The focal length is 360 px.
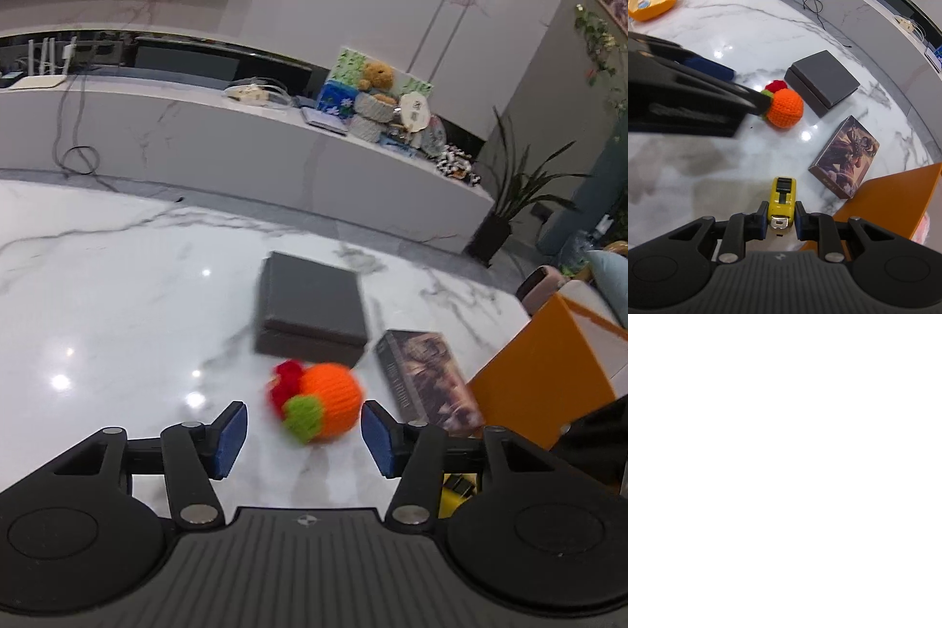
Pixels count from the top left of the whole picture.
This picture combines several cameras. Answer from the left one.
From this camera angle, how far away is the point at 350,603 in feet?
0.127

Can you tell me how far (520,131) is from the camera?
51.04 inches

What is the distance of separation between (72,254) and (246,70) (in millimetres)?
1232

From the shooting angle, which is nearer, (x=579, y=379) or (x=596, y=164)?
(x=579, y=379)

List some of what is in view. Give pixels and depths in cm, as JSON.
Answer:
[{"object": "knitted orange toy", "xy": [323, 406], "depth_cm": 18.1}, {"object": "orange box", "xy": [542, 382], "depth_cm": 19.9}, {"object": "picture box", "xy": [426, 382], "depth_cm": 23.9}, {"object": "dark grey box", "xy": [313, 307], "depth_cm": 23.6}]

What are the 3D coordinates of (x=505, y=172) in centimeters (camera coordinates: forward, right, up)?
(133.7, 84.0, 62.7)

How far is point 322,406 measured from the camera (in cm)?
18.1

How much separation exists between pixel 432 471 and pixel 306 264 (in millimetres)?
206

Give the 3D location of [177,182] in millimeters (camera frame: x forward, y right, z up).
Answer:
(1092, -450, 440)

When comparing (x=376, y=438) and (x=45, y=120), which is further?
(x=45, y=120)

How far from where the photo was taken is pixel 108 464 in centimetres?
7.2

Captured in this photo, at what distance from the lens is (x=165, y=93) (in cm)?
91.6

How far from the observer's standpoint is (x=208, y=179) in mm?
1105

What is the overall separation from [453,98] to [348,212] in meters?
0.682

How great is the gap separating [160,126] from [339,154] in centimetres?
58.6

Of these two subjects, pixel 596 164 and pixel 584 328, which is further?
pixel 596 164

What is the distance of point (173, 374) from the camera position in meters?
0.202

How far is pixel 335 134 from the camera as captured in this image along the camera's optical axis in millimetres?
1087
